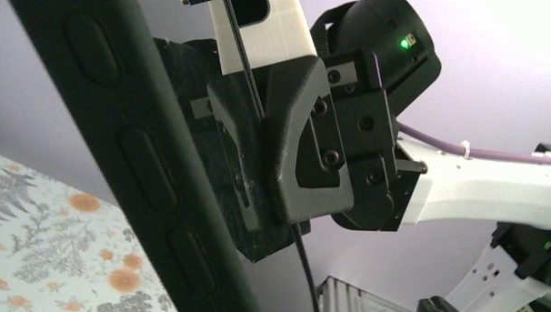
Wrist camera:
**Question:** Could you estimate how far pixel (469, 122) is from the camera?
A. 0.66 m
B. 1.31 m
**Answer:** A.

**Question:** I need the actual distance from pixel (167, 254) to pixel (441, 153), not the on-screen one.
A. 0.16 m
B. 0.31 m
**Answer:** B.

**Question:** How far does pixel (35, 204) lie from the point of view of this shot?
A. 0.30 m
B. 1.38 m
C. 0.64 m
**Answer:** C.

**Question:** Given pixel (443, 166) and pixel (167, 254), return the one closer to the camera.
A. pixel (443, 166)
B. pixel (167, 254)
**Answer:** B.

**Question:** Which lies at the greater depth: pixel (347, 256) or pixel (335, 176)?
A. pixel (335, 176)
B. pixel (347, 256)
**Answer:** B.

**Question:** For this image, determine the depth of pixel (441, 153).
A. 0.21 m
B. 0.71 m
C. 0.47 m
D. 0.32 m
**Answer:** D.

